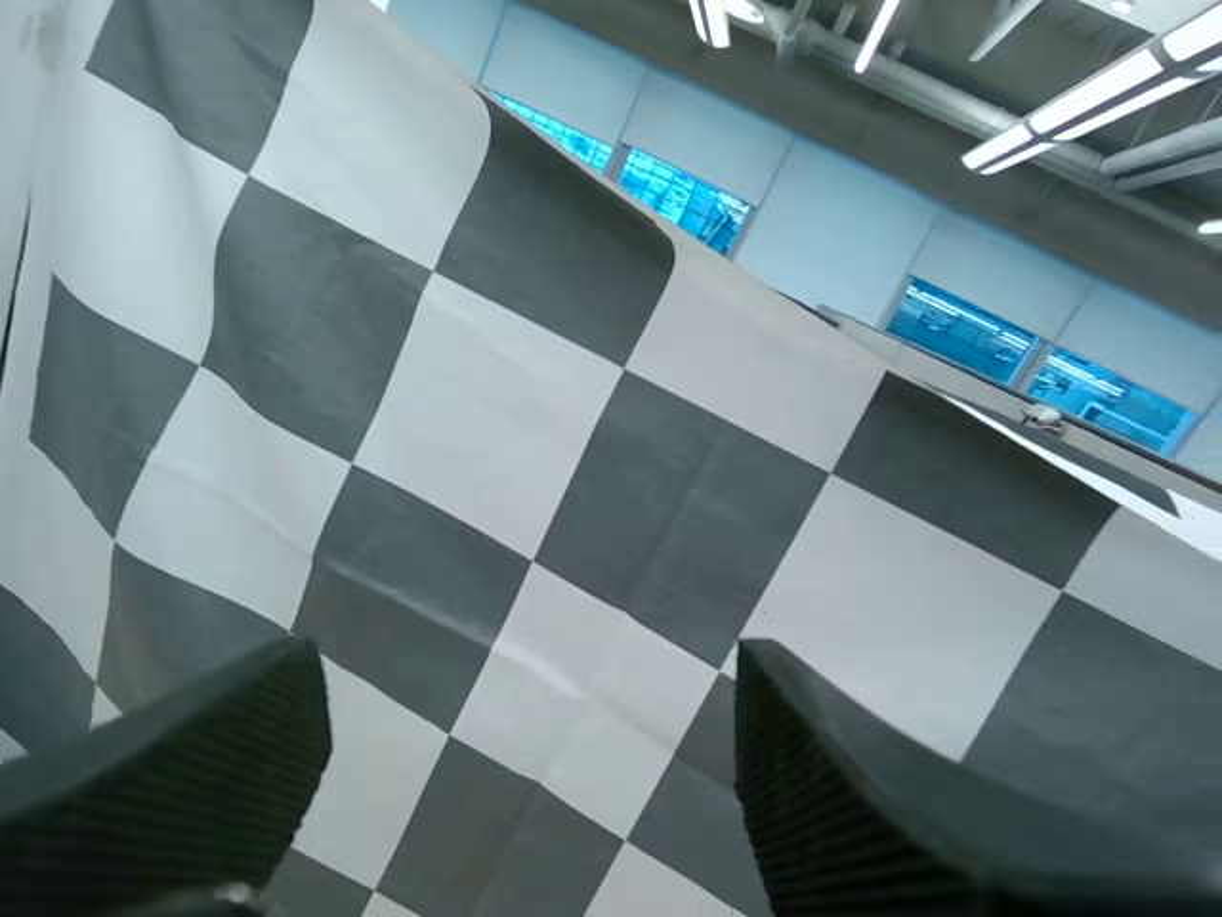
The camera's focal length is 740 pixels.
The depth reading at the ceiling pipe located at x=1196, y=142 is 374.4 cm.
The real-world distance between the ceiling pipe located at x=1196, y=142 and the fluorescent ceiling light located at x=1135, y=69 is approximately 82.3 cm.
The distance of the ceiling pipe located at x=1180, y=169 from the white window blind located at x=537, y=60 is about 394.7 cm.
